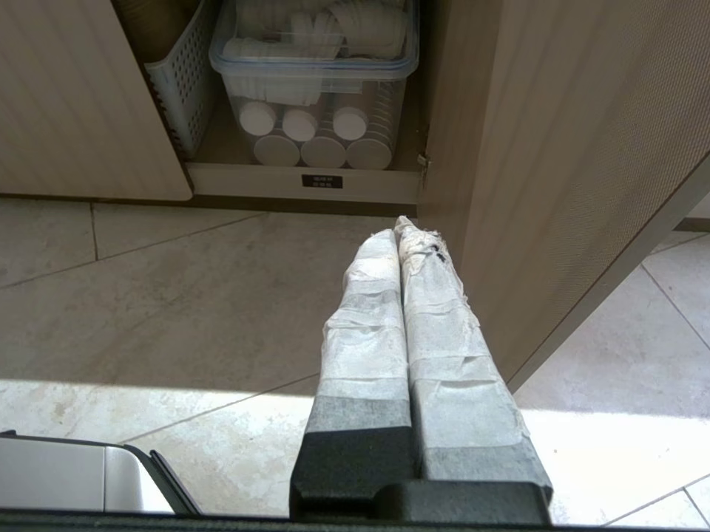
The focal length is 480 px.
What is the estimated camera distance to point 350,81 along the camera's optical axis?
26.60 inches

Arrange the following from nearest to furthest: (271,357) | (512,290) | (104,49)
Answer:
1. (512,290)
2. (104,49)
3. (271,357)

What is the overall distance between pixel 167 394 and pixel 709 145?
730mm

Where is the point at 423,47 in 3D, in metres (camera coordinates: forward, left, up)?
(0.761, -0.110, 0.350)

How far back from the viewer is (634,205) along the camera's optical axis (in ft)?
0.734

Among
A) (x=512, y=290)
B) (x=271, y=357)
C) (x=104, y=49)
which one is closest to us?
(x=512, y=290)

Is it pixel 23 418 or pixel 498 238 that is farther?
pixel 23 418

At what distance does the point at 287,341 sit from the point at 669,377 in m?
0.621

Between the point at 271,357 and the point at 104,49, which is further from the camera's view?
the point at 271,357

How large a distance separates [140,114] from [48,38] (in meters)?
0.137

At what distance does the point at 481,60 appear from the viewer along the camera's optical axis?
44.8 cm

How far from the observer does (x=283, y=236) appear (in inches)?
34.81

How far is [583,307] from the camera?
0.290 metres

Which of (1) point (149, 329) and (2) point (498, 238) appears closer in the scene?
(2) point (498, 238)

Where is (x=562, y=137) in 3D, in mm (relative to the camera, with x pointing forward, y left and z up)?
(295, -129, 80)

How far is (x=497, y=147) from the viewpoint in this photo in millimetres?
419

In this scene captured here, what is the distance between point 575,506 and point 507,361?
0.389 meters

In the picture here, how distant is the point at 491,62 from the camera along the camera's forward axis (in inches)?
16.68

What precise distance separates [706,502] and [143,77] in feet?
3.206

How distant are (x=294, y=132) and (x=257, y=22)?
194 mm

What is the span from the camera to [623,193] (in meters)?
0.232

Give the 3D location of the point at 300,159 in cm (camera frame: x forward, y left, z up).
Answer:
(83.6, 9.5, 18.7)

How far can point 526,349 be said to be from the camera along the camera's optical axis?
37.2 cm
